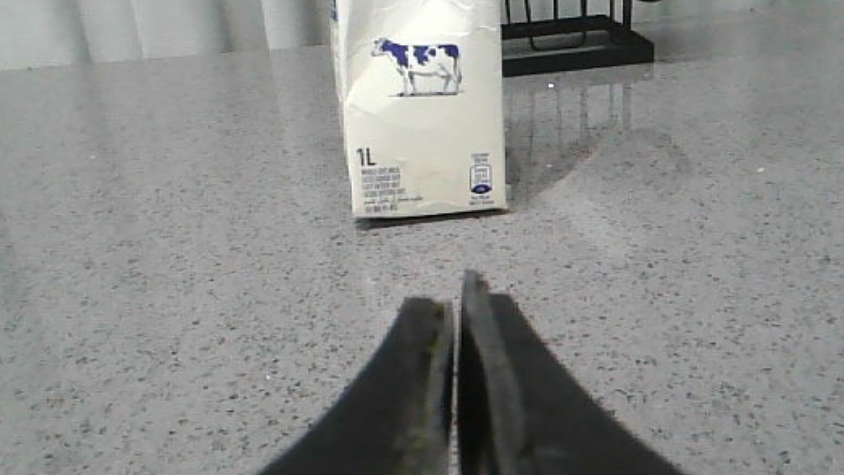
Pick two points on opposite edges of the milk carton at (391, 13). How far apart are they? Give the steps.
Actual size ≈ 7.2 cm
Endpoints: (331, 18), (499, 6)
Apparent size = √((499 - 331)² + (18 - 6)²) = 168 px
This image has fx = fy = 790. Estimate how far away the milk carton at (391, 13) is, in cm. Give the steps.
Distance = focal length · actual size / apparent size = 790 · 7.2 / 168 = 33.9 cm
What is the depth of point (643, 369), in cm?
25.8
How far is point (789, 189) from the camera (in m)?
0.378
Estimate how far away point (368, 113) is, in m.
0.352
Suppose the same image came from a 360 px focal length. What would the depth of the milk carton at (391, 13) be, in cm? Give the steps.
Distance = focal length · actual size / apparent size = 360 · 7.2 / 168 = 15.4 cm
